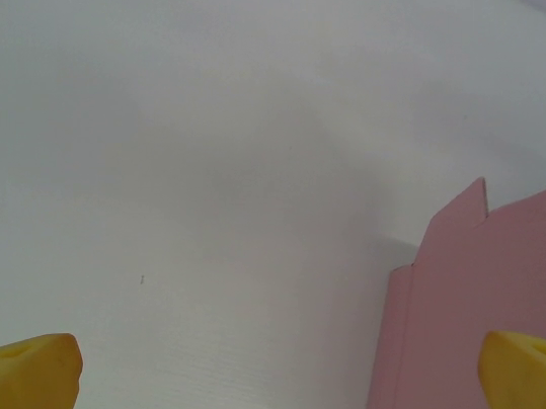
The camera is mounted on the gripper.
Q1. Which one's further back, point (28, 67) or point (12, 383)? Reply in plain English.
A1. Probably point (28, 67).

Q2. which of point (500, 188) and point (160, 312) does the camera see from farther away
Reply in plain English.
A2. It would be point (500, 188).

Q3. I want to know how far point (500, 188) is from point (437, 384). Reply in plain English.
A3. Roughly 27 cm.

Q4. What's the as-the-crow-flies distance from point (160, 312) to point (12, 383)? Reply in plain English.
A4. Roughly 21 cm.

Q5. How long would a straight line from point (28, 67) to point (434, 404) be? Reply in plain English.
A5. I'd say 35 cm.

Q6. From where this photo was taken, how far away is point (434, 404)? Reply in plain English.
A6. Approximately 21 cm.

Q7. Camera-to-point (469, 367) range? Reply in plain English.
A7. Depth: 19 cm.

